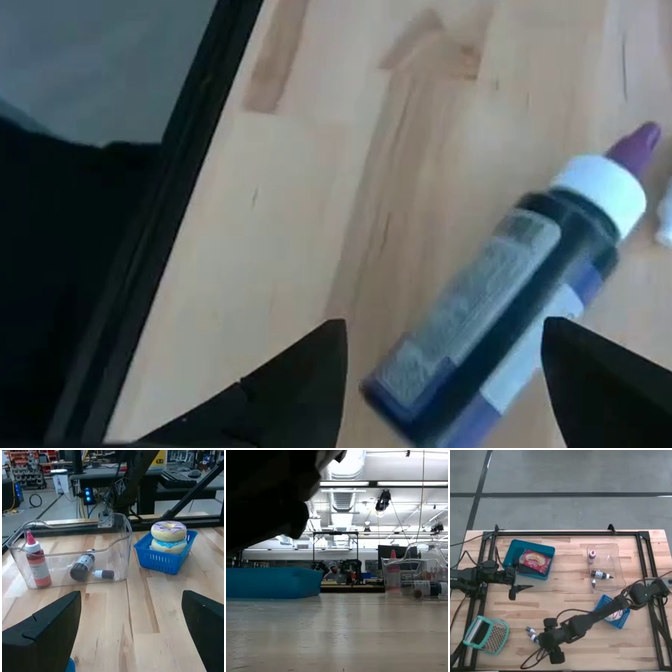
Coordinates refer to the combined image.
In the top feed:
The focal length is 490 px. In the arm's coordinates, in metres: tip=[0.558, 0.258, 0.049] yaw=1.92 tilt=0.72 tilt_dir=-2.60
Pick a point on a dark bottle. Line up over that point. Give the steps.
Dark bottle: at (509, 320)
Going straight down, the gripper lands at: (460, 353)
Gap right in the picture: about 0.013 m
Gap up in the picture: about 0.008 m
Picture right, in the arm's axes = (cos(yaw), sin(yaw)) = (cos(1.92), sin(1.92)) = (-0.342, 0.940)
Picture up, in the arm's axes = (-sin(yaw), cos(yaw)) = (-0.940, -0.342)
Move = gap right * picture right + gap up * picture up = 0.013 * (-0.342, 0.940) + 0.008 * (-0.940, -0.342) = (-0.012, 0.009) m
Goal = tip + move = (0.558, 0.258) + (-0.012, 0.009) = (0.546, 0.267) m
Distance to move = sqrt((-0.012)^2 + 0.009^2) = 0.015 m
Already lined up (within 0.02 m)? 0.015 < 0.02, so yes
